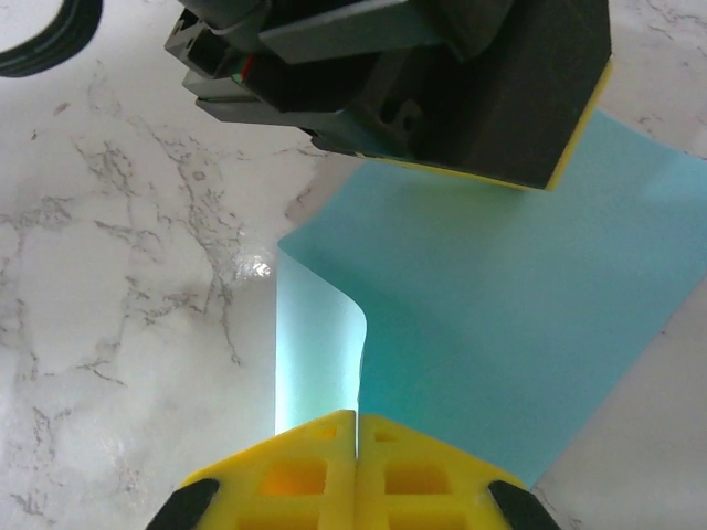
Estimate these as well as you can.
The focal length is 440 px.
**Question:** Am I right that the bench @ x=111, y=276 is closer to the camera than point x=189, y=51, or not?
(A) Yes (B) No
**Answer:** B

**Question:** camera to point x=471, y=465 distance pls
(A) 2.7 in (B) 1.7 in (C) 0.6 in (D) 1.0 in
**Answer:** A

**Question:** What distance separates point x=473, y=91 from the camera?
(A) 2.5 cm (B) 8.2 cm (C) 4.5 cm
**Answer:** B

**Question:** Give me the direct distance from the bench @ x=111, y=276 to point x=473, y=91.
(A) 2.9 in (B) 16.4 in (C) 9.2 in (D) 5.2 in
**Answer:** D

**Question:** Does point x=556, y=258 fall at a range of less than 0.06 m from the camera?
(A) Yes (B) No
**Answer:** B

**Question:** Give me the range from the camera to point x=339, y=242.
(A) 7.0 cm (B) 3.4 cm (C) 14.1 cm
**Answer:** C

